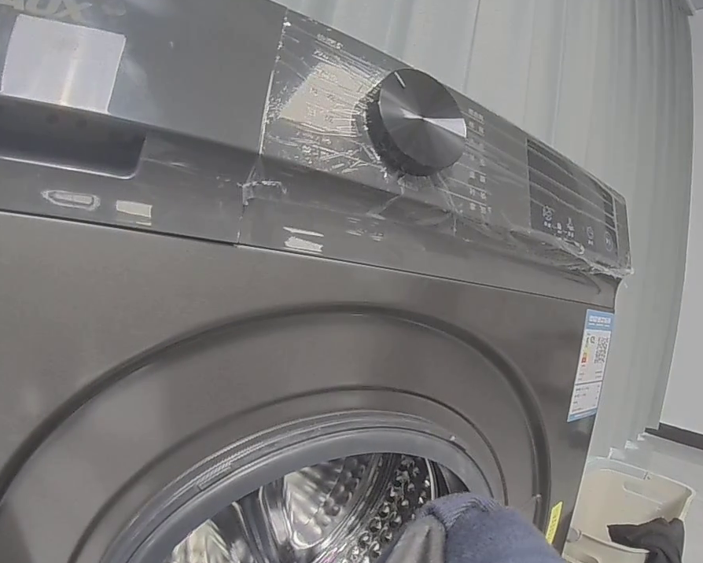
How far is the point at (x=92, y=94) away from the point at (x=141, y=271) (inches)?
approximately 2.8 in

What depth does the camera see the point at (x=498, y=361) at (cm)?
approximately 28.0 cm

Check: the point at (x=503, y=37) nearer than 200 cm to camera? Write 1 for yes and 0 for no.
1

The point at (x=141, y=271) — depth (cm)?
approximately 16.7 cm

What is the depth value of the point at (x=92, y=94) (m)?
approximately 0.141 m

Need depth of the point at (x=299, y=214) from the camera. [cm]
approximately 19.5 cm

